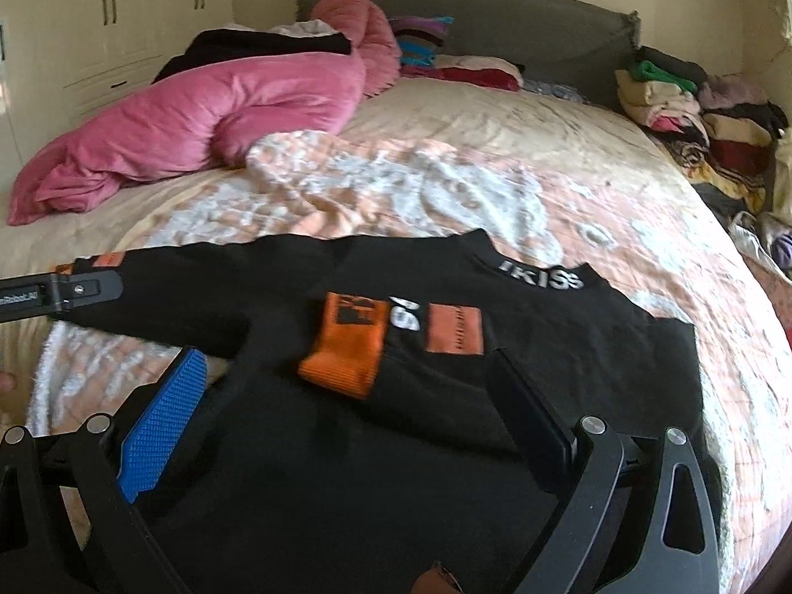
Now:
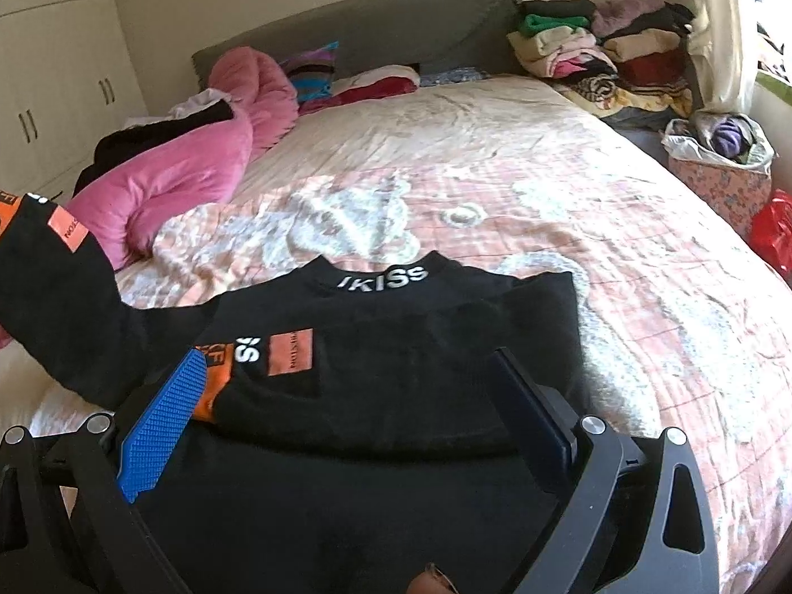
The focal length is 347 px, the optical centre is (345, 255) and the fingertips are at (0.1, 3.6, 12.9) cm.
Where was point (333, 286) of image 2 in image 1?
[494, 267]
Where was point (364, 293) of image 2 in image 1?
[526, 285]
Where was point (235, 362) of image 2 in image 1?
[390, 325]
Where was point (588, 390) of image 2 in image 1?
[704, 433]
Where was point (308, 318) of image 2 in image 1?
[468, 294]
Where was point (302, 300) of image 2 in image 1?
[459, 272]
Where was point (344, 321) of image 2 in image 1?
[509, 309]
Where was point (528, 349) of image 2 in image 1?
[665, 385]
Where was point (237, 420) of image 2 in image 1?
[401, 402]
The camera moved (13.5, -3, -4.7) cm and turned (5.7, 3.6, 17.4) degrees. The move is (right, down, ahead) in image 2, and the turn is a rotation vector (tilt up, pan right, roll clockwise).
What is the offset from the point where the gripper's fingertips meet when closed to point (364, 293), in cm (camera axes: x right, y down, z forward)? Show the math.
In image 1: (526, 285)
Lens distortion: too large to triangulate
Depth ≈ 34.4 cm
Right of the camera = (x - centre x) * depth / focal length = (364 - 345) * 34.4 / 347 = 1.9 cm
Down from the camera = (y - centre y) * depth / focal length = (293 - 255) * 34.4 / 347 = 3.8 cm
From the fingertips = (right, down, depth) - fingertips = (1.9, 3.8, 34.4) - (0.1, 3.6, 12.9) = (1.8, 0.2, 21.5) cm
Would closing now pinch that exact spot? no
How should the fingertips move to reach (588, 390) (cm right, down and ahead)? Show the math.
In image 1: (704, 433)
Lens distortion: too large to triangulate
Depth ≈ 18.2 cm
Right of the camera ≈ 16.7 cm
Down from the camera ≈ 9.3 cm
From the fingertips = (right, down, depth) - fingertips = (16.7, 9.3, 18.2) - (0.1, 3.6, 12.9) = (16.6, 5.7, 5.3) cm
Would closing now pinch that exact spot? no
